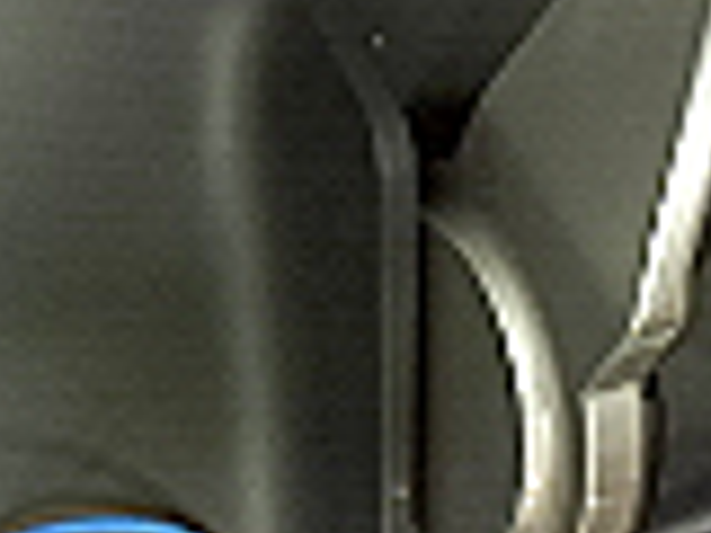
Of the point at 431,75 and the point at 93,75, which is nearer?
the point at 93,75

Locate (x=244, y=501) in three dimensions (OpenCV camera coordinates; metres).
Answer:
(-0.033, 0.071, 0.242)

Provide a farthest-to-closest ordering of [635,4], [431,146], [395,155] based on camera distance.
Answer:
[431,146]
[395,155]
[635,4]

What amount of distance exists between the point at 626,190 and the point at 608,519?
79 millimetres

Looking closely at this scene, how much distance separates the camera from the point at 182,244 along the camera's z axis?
22.8 centimetres

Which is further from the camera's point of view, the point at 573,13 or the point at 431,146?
the point at 431,146

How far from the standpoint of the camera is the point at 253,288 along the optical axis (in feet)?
0.767

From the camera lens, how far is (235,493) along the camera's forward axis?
24.1cm

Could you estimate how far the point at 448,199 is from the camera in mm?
211

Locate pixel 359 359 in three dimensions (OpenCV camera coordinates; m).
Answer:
(0.002, 0.026, 0.219)

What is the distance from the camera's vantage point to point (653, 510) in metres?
0.188

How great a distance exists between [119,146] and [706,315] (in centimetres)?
15.6

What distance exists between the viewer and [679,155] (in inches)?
6.18

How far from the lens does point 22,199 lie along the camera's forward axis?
0.694ft

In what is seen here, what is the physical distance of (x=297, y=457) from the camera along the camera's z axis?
24.0cm

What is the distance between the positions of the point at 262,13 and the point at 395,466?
132 millimetres

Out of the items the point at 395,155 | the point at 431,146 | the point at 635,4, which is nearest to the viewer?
the point at 635,4

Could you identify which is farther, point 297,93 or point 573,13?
point 297,93

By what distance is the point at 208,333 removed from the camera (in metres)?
0.233

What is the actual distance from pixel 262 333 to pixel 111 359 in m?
0.041

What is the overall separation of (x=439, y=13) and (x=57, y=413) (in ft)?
0.601

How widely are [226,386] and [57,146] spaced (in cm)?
8.0

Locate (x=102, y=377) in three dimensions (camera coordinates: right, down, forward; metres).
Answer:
(-0.068, 0.030, 0.223)
